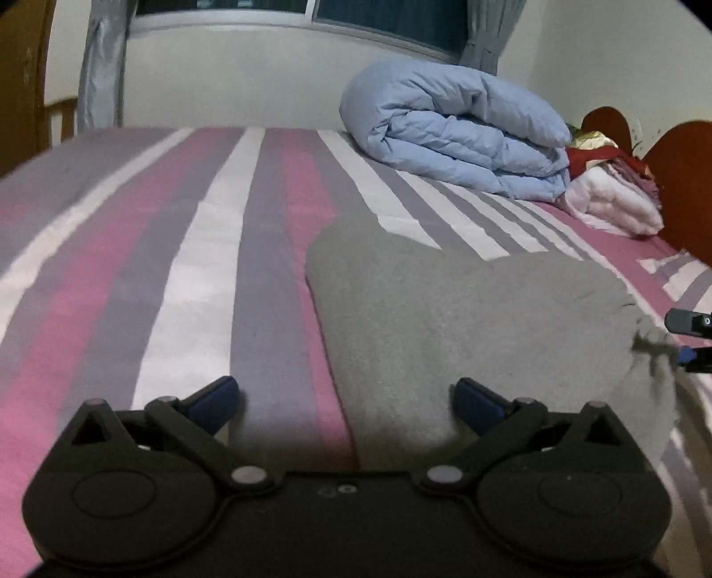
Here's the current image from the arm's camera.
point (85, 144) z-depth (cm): 55.9
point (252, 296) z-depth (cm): 22.9
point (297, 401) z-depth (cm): 16.8
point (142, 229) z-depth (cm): 28.4
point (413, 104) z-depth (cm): 55.7
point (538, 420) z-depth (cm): 7.9
